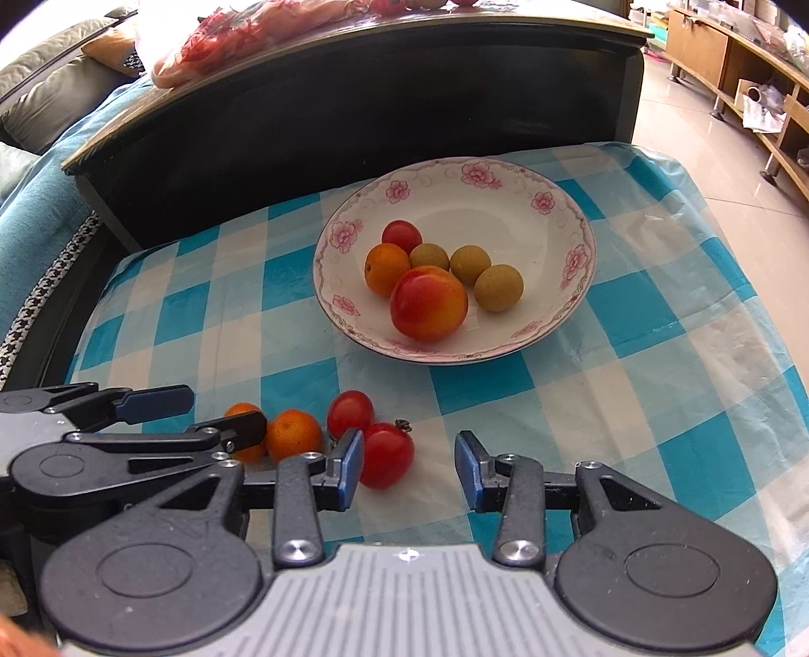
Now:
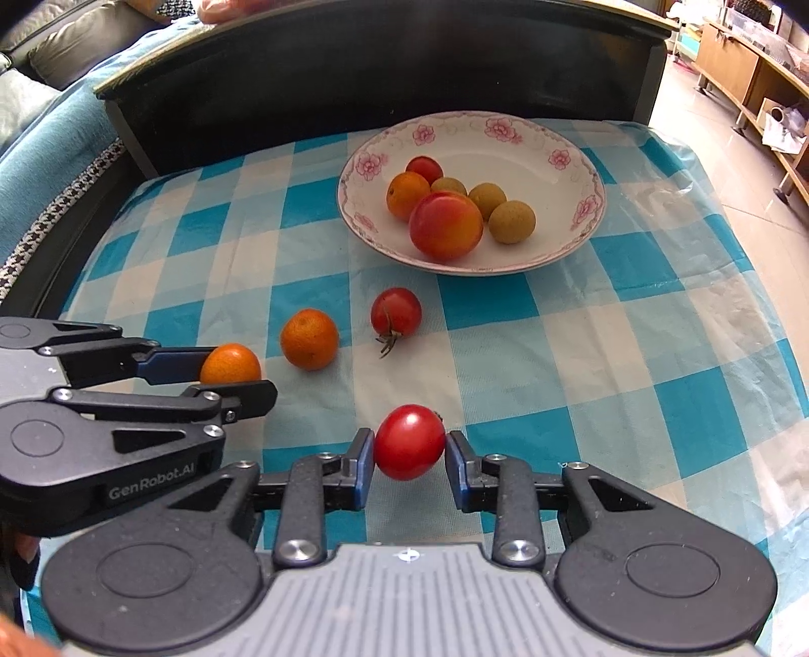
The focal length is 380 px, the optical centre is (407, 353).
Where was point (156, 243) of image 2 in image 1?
[142, 329]
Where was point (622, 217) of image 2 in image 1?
[614, 258]
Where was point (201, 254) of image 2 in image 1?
[187, 342]
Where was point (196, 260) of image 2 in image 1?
[183, 348]
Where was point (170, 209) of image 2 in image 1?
[152, 290]
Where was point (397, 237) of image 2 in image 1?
[380, 319]
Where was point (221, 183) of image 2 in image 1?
[199, 258]
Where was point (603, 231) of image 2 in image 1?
[596, 279]
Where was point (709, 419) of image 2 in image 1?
[714, 470]
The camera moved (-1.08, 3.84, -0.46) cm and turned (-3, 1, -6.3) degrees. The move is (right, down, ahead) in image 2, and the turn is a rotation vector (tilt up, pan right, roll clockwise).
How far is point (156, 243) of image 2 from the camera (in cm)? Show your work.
Match in image 1: (142, 329)
Lens distortion: too large to triangulate
Depth by eye ~ 28.8 cm
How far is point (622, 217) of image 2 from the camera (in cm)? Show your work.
Match in image 1: (614, 258)
Lens distortion: too large to triangulate
Depth by eye ~ 23.9 cm
